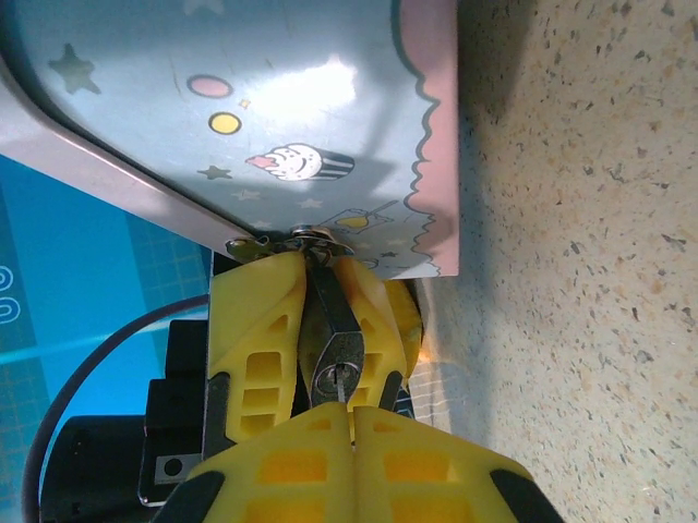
**Question:** How far is the key seen at (347,390) from where the picture was taken?
**Answer:** approx. 11.3 centimetres

**Question:** I'd like the distance from the camera to the small dark padlock seen at (336,353).
**Answer:** approx. 10.7 centimetres

**Question:** Estimate the camera's range to point (202,386).
**Answer:** approx. 16.5 centimetres

**Question:** Given point (340,411) and point (166,494), return the one closer to the camera.
**Answer:** point (340,411)

**Question:** i need the depth for point (584,129)
**Answer:** approx. 12.0 centimetres

